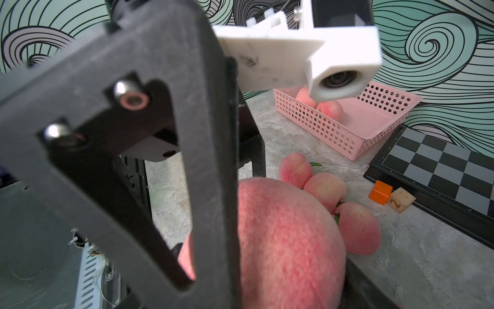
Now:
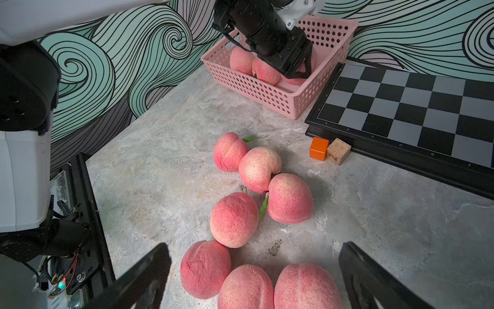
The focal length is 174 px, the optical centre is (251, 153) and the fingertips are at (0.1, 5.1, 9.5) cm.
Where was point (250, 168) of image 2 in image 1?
[322, 188]
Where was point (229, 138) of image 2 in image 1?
[299, 157]
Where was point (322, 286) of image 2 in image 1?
out of view
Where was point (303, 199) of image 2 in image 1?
[376, 231]
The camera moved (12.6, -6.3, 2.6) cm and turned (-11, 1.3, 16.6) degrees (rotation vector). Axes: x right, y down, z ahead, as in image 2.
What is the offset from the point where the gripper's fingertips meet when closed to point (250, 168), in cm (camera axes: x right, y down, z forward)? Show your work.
Match in image 1: (322, 188)
Lens distortion: small
With the camera's turn undone = (322, 188) rotated by (11, -1.3, -16.6) degrees = (319, 134)
Disparity in x = 319 − 250 = 69 px
Pixels from centre = 319 − 251 = 68 px
Depth = (focal length × move right − pixels from centre × move ahead) ÷ disparity = (174 × 12.6 − 68 × 2.6) ÷ 69 = (2192.4 − 176.8) ÷ 69 = 2015.6 ÷ 69 = 29.2 cm
Right of the camera = (x − centre x) × depth ÷ focal length = (250 − 251) × 29.2 ÷ 174 = -0.2 cm
Down from the camera = (y − centre y) × depth ÷ focal length = (168 − 153) × 29.2 ÷ 174 = 2.5 cm
Offset = (right, down, depth) − fingertips = (-0.2, 2.5, 29.2) − (0.1, 5.1, 9.5) = (-0.3, -2.6, 19.7) cm
Between the fingers? no
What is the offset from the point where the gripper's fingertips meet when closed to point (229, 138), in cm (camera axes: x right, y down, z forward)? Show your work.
Match in image 1: (299, 157)
Lens distortion: small
With the camera's turn undone = (299, 157) rotated by (11, -1.3, -16.6) degrees = (290, 110)
Disparity in x = 290 − 229 = 61 px
Pixels from centre = 290 − 251 = 39 px
Depth = (focal length × move right − pixels from centre × move ahead) ÷ disparity = (174 × 12.6 − 39 × 2.6) ÷ 61 = (2192.4 − 101.4) ÷ 61 = 2091 ÷ 61 = 34.3 cm
Right of the camera ≈ -4.4 cm
Down from the camera ≈ -2.7 cm
Offset = (right, down, depth) − fingertips = (-4.4, -2.7, 34.3) − (0.1, 5.1, 9.5) = (-4.5, -7.8, 24.8) cm
Between the fingers? no
